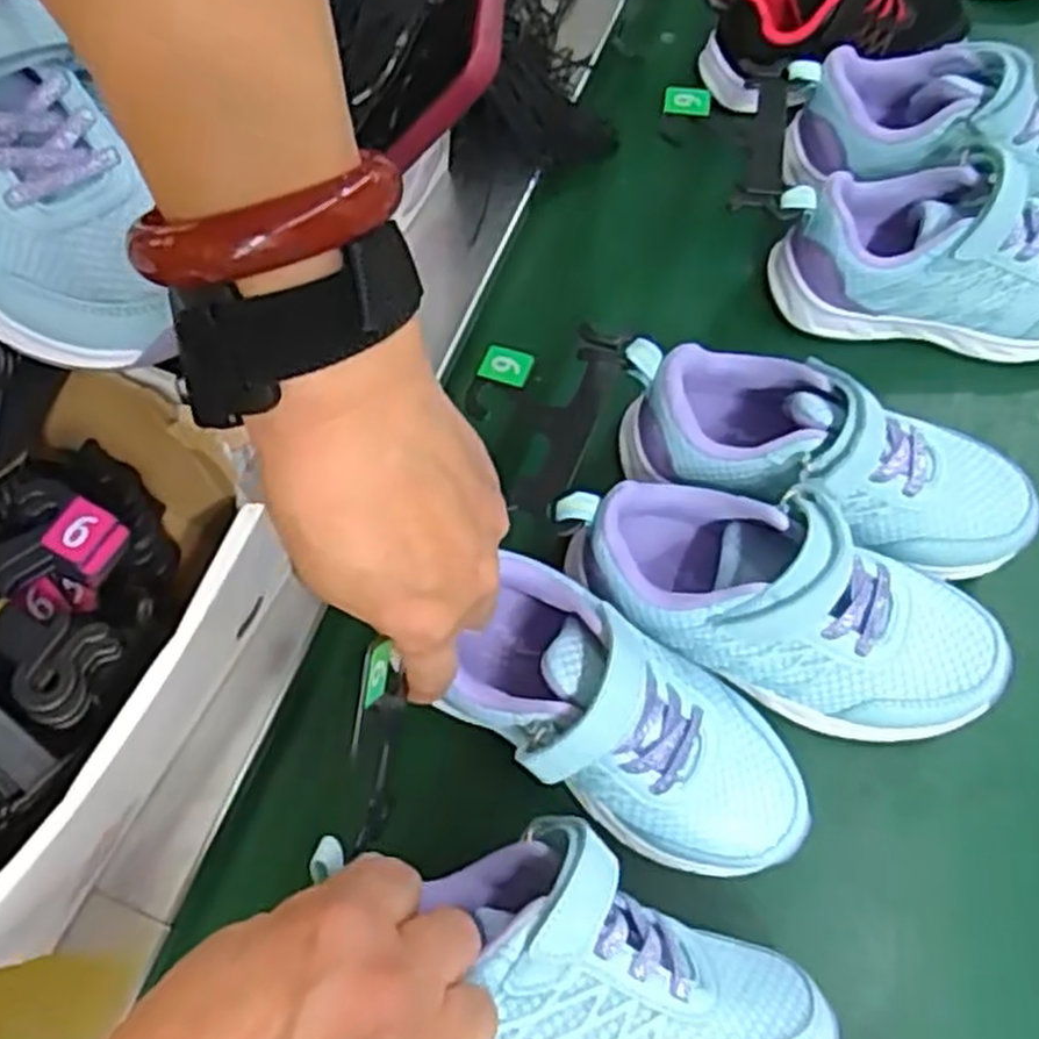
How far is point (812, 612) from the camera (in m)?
0.35
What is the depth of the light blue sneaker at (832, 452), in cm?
40.8
